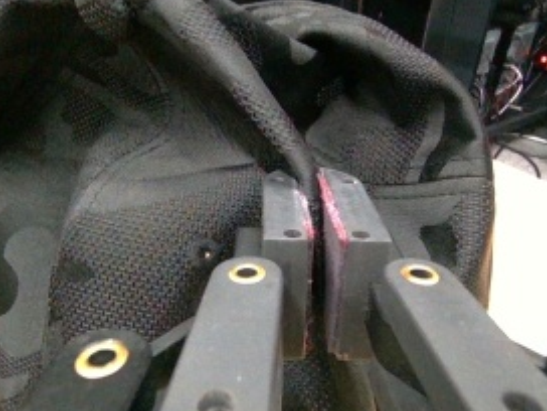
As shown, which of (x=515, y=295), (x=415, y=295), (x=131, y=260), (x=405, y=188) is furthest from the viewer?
(x=515, y=295)

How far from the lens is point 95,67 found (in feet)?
0.464

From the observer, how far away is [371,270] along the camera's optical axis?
8.0 centimetres

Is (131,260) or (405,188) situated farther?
(405,188)

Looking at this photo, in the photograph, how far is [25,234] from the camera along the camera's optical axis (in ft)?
0.460

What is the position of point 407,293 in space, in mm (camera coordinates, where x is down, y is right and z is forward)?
(13, 21, 68)

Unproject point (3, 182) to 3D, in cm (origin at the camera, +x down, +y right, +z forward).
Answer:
(-0.8, -9.4, 15.1)

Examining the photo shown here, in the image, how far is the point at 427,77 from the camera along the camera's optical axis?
131 millimetres

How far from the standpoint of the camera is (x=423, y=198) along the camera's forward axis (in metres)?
0.130

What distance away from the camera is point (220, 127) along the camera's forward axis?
129 millimetres

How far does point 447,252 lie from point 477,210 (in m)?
0.015

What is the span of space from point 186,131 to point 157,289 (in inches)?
2.09

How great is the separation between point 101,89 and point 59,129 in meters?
0.022

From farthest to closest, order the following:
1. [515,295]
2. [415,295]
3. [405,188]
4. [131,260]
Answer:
1. [515,295]
2. [405,188]
3. [131,260]
4. [415,295]

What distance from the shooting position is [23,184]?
0.149 metres

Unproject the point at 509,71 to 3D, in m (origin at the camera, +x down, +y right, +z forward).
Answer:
(-0.748, 1.320, 2.406)

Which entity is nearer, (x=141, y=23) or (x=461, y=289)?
(x=461, y=289)

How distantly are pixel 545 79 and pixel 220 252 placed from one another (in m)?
2.826

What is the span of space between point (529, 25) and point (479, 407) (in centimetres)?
273.0

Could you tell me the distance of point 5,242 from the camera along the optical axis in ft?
0.461

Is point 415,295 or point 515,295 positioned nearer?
point 415,295

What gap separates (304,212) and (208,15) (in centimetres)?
6.9

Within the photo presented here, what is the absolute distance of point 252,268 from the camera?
7.5cm
